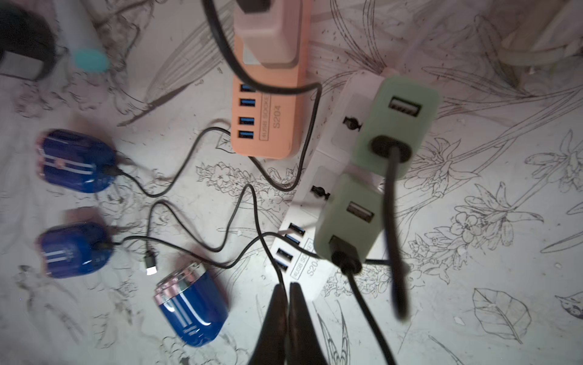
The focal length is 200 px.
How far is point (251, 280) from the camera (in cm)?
20.5
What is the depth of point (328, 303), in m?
0.190
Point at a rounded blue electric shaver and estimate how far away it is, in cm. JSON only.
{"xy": [75, 161], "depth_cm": 19.8}
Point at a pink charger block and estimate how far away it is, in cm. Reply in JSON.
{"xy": [267, 38], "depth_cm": 10.3}
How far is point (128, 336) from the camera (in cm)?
25.6
